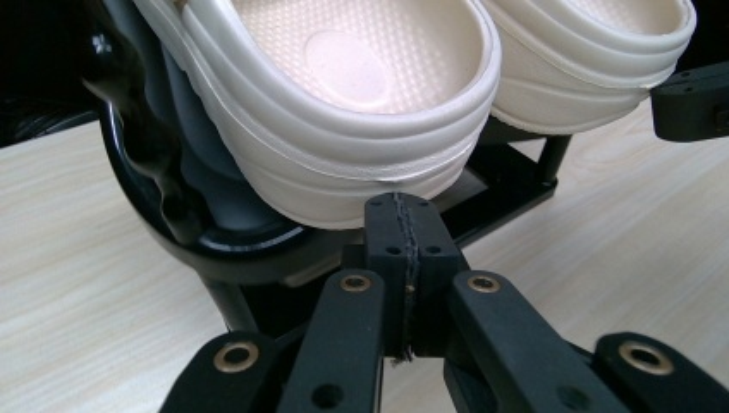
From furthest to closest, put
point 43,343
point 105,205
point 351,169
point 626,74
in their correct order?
point 105,205 → point 43,343 → point 626,74 → point 351,169

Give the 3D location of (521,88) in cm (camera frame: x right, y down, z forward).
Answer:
(6.7, -5.0, 15.9)

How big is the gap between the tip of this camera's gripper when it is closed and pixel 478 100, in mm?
39

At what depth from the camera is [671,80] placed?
0.495ft

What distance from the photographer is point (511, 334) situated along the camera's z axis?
0.058 meters

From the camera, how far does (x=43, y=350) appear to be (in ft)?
0.751

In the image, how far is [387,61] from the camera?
0.154 metres

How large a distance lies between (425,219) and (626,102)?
0.123 metres

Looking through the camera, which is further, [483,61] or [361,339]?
[483,61]

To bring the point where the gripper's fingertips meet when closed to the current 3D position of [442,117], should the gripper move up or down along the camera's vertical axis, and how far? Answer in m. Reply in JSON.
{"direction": "up", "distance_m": 0.019}

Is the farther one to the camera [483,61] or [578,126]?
[578,126]

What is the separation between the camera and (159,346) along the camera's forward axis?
0.228 m

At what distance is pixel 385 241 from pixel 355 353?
33mm

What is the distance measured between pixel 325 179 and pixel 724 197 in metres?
0.362

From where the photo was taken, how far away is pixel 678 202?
0.300 metres

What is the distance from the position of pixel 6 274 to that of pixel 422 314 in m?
0.333

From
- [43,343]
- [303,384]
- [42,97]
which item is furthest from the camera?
[42,97]

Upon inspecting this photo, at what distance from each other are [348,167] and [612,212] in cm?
27.8

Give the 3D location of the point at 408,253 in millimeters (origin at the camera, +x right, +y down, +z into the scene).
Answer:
(9, 10, 80)

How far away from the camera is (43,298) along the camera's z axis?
25.4 cm

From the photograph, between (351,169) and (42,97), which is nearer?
(351,169)

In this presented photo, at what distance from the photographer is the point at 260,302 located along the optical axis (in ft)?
0.764

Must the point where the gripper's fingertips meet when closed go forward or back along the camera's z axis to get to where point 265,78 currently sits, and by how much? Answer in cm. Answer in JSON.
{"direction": "back", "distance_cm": 2.0}

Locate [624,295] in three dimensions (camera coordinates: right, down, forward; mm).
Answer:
(171, 58, 243)

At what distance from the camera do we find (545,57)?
0.146 meters

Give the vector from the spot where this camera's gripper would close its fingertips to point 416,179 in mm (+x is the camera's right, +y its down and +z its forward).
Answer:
(12, -4, 11)

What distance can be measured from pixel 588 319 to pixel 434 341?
0.200 meters
